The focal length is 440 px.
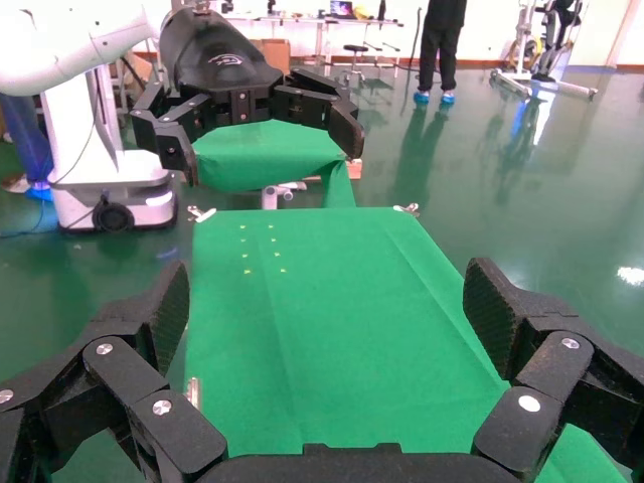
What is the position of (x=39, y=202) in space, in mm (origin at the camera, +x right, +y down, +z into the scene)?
(-1325, -182, 1982)

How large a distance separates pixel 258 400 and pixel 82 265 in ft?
4.250

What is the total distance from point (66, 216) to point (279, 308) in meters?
1.378

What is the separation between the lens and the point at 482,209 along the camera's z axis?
2154 mm

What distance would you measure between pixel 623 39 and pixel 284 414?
560.2 cm

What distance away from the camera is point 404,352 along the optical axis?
28.57 inches

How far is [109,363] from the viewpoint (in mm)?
94

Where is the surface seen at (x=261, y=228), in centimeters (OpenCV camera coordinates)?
(-14.5, -2.9, 103.1)

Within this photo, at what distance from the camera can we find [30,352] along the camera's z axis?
1268 mm

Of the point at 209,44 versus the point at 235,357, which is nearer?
the point at 209,44

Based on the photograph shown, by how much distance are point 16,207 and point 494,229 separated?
2.182 meters

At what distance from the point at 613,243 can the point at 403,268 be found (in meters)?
1.522

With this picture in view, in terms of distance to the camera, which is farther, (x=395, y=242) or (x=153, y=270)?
(x=153, y=270)

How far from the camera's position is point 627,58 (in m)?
4.750

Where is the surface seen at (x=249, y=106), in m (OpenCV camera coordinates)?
(-0.052, -0.095, 0.307)

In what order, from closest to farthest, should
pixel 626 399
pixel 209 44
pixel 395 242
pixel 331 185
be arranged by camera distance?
pixel 626 399 < pixel 209 44 < pixel 395 242 < pixel 331 185

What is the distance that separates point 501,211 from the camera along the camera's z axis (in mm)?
2149

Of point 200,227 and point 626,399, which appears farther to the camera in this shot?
point 200,227

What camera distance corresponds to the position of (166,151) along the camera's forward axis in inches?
10.36

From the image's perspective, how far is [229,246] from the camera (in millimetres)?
965

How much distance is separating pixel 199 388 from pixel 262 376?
9.4 cm

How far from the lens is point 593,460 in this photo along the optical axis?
0.579 metres

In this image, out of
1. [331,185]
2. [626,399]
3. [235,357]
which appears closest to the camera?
[626,399]
